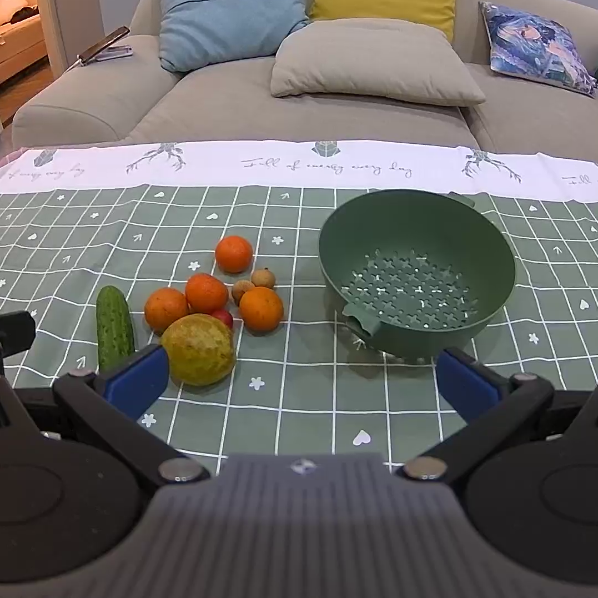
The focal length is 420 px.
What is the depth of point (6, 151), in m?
1.678
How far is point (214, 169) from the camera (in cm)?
63.8
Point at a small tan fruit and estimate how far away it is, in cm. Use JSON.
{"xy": [262, 278], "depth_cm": 43.4}
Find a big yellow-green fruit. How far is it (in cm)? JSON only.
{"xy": [197, 343], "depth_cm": 32.9}
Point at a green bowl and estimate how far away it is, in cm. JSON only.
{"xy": [420, 270], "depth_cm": 46.5}
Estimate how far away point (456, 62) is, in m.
0.817
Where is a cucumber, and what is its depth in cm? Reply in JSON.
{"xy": [111, 308], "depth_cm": 38.5}
